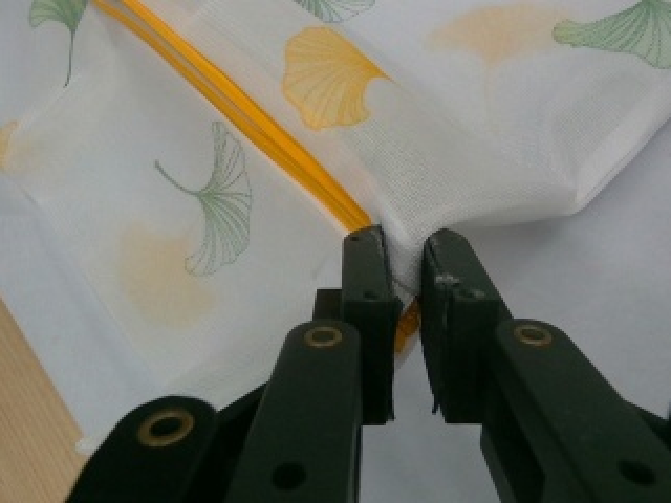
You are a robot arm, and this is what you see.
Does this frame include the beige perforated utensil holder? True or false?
False.
Where in the image can you see the bag?
(516, 158)
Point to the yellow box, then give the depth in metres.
The camera can't see the yellow box from here.
